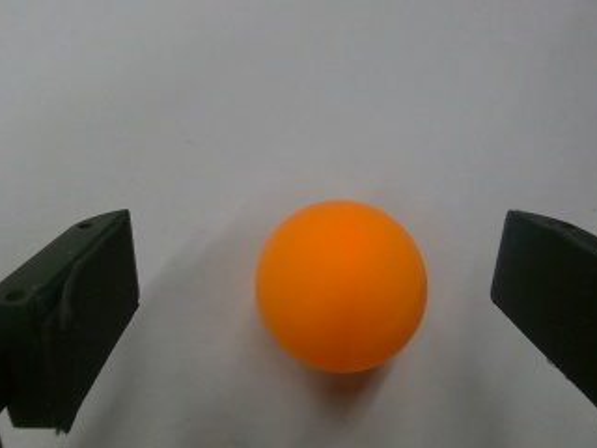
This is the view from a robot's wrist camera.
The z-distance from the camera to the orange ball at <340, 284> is 8.4 cm.
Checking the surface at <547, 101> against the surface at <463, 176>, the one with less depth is the surface at <463, 176>.
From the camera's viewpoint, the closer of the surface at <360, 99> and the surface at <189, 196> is the surface at <189, 196>.
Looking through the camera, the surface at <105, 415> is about 9.5 cm away.
